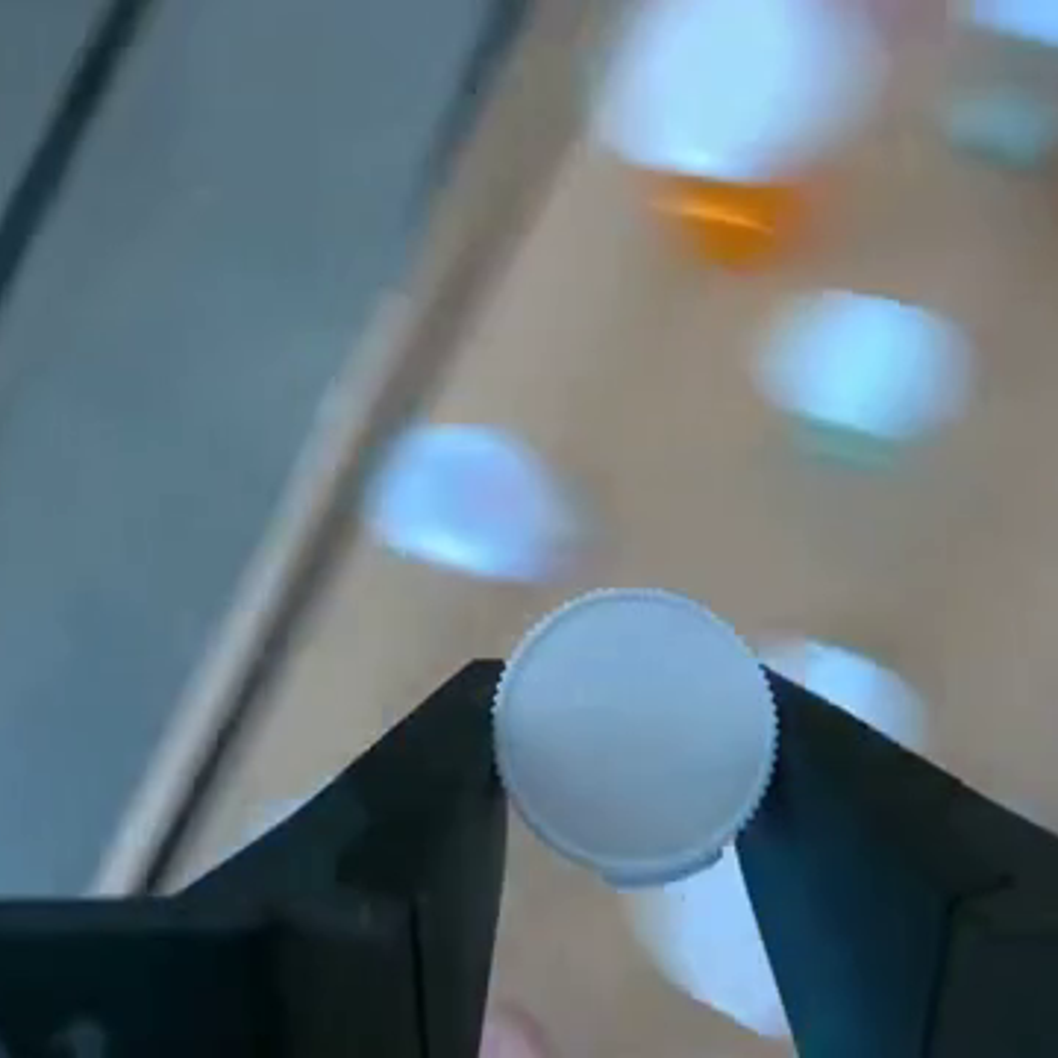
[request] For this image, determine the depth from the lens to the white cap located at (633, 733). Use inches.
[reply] It's roughly 3.4 inches from the lens.
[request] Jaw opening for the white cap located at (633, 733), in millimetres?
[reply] It measures about 26 millimetres.
